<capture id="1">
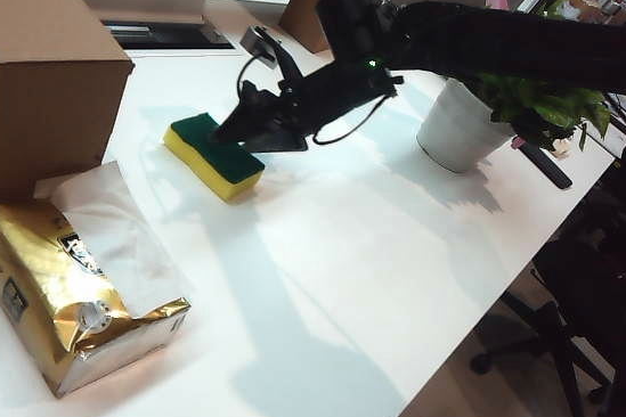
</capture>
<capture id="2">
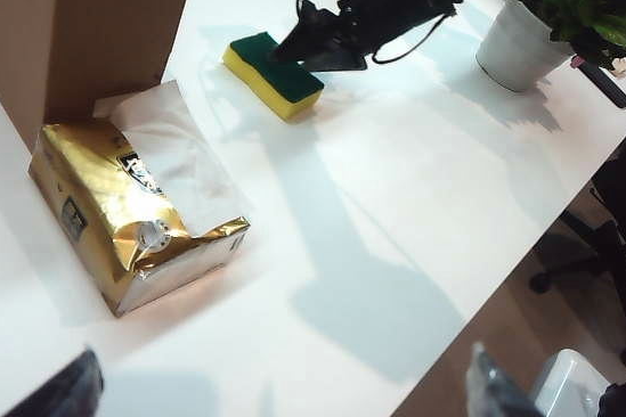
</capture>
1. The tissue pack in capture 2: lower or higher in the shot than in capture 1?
higher
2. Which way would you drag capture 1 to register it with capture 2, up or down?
up
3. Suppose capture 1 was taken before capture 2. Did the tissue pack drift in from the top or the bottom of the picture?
the bottom
